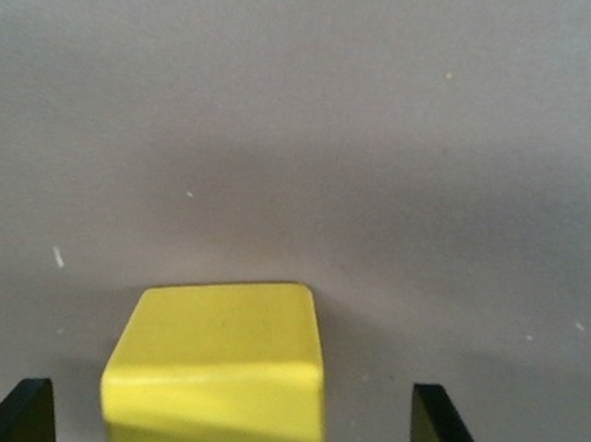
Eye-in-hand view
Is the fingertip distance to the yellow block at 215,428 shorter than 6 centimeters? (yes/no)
Yes.
